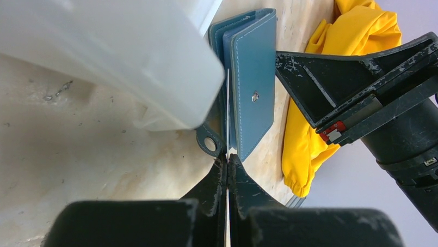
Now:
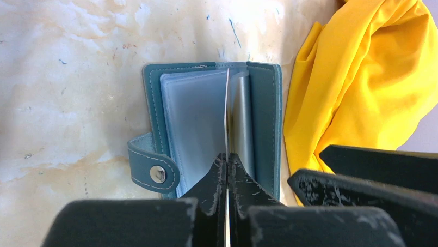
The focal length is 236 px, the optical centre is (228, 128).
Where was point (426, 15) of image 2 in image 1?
[399, 34]
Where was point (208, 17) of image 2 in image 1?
out of view
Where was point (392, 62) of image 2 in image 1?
hidden
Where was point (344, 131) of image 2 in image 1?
hidden
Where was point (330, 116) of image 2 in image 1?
hidden
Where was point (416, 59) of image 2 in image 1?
hidden
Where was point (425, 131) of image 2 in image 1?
hidden
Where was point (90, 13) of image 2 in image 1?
out of view
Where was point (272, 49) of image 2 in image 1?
[301, 26]
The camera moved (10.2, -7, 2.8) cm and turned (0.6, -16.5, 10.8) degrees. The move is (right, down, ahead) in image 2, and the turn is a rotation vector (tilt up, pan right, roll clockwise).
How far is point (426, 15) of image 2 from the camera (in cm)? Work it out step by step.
Same point in image 1: (399, 34)
Lens distortion: small
Corrected for the turn = (399, 34) rotated by (-0.6, 16.5, -10.8) degrees = (502, -38)
Disparity in x = 502 − 426 = 76 px
Pixels from centre = 502 − 228 = 274 px
Depth = (focal length × move right − pixels from centre × move ahead) ÷ disparity = (236 × 10.2 − 274 × 2.8) ÷ 76 = (2407.2 − 767.2) ÷ 76 = 1640 ÷ 76 = 21.6 cm
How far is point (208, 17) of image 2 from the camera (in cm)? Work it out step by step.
Same point in image 1: out of view, so can't triangulate
Depth by eye ≈ 17.3 cm
